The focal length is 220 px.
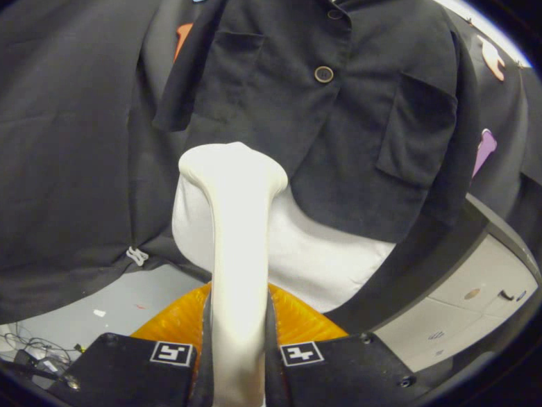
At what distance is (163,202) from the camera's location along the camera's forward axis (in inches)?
45.44

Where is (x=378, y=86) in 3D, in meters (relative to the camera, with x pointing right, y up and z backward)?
(0.140, 0.162, -0.217)

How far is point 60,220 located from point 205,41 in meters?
1.01

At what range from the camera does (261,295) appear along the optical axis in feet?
0.38

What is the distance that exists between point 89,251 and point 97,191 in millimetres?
459

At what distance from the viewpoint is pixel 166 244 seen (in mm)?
1296

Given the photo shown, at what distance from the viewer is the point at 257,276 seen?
121 mm

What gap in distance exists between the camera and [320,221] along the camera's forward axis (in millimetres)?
302

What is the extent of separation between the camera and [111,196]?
33.74 inches

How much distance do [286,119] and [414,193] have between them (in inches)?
8.06

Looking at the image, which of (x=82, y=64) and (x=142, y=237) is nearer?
(x=82, y=64)

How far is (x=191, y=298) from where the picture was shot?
0.11 metres

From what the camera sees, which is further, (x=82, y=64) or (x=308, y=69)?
(x=82, y=64)

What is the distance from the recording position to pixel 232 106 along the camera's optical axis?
0.28 meters

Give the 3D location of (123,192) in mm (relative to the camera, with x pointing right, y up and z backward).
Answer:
(-704, 55, -909)

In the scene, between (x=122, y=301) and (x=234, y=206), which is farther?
(x=122, y=301)

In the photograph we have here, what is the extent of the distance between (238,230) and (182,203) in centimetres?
23.4
